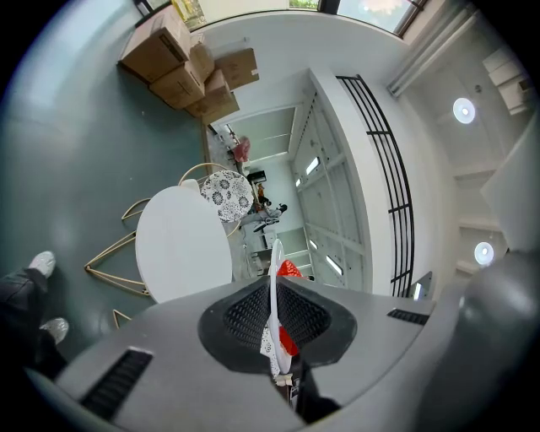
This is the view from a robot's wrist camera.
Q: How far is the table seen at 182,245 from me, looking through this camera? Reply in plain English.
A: The distance between the lens and the table seen at 182,245 is 35.9 cm.
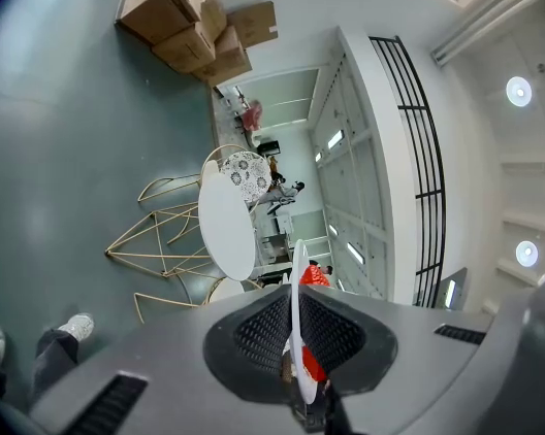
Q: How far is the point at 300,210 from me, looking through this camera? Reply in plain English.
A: The distance between the lens and the point at 300,210 is 638.6 cm.
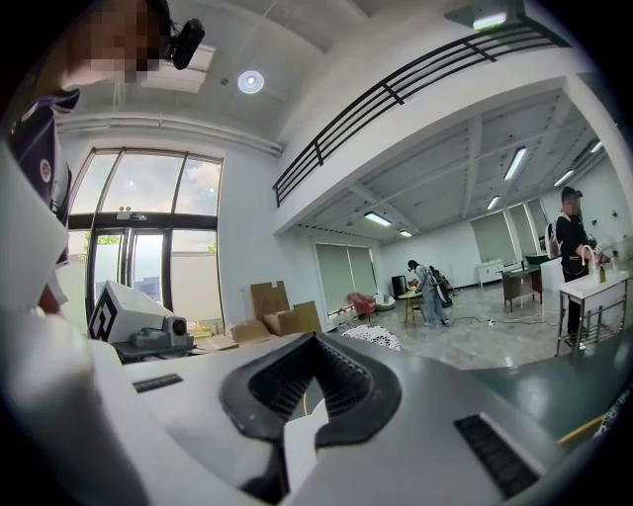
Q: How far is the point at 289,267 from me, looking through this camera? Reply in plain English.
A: The distance between the lens and the point at 289,267 is 329.8 cm.
